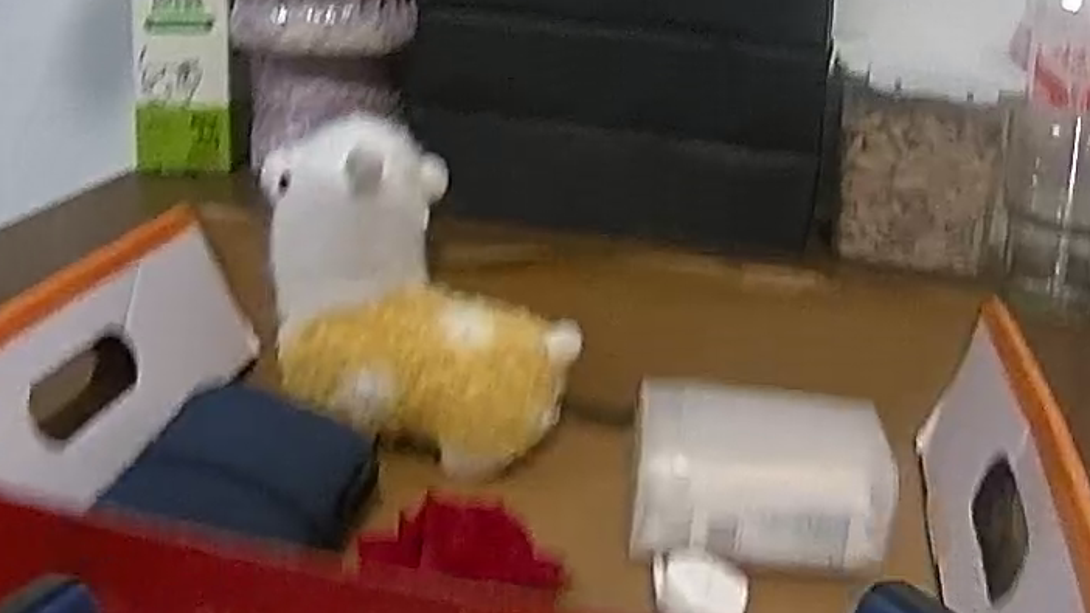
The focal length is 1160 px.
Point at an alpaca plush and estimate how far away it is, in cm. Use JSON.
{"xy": [395, 354], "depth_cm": 40.8}
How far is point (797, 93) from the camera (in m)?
0.645
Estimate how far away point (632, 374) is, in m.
0.454
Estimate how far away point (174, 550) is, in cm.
24.9
